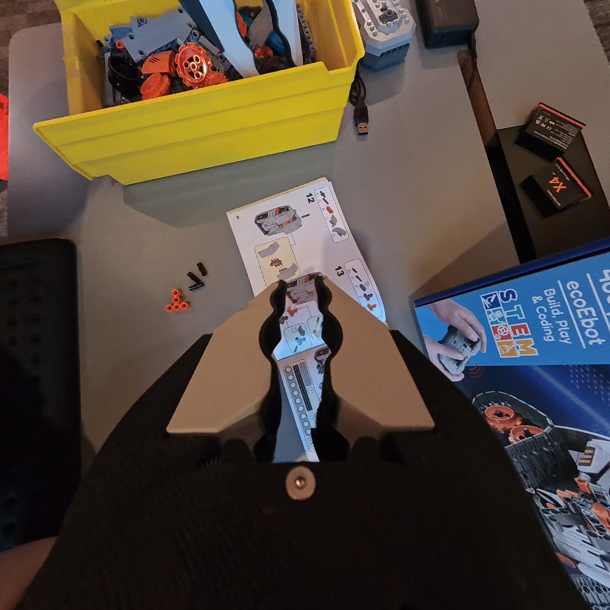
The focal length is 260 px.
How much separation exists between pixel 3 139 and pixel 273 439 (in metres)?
1.59

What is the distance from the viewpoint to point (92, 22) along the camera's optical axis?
302mm

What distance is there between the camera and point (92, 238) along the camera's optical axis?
11.89 inches

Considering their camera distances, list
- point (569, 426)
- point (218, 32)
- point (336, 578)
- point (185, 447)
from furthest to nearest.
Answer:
point (218, 32)
point (569, 426)
point (185, 447)
point (336, 578)

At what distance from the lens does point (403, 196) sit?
30.0 centimetres

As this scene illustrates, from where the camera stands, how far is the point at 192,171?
31.2 cm

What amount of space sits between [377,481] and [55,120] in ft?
1.09

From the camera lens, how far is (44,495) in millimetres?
243

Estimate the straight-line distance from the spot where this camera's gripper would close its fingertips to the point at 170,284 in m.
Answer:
0.20

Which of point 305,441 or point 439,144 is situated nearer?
point 305,441

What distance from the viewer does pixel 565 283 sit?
15.1 cm

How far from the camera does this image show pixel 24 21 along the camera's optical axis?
1.24m

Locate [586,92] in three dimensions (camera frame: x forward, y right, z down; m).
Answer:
(0.313, 0.344, -0.260)

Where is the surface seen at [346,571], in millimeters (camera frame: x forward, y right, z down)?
(40, 6, 42)

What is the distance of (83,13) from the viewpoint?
294 mm

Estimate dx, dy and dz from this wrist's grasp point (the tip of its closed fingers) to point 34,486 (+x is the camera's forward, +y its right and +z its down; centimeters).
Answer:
(9.0, -25.5, 18.5)

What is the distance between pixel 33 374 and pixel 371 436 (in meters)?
0.35

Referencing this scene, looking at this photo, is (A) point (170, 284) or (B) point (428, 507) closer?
(B) point (428, 507)

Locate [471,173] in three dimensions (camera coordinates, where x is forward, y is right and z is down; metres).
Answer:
(0.301, 0.196, -0.154)

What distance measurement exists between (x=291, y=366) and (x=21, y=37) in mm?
569

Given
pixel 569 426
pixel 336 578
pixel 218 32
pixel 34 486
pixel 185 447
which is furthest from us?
pixel 34 486

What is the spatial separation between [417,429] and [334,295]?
65mm

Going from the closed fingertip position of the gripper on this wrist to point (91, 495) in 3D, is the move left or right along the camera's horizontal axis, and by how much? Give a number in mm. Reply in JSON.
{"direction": "left", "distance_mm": 42}

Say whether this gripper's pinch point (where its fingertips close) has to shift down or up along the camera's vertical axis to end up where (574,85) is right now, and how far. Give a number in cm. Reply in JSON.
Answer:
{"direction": "up", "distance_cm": 25.7}

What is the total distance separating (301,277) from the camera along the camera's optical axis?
281 mm

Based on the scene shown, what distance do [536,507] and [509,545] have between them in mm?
212

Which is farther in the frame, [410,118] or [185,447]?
[410,118]
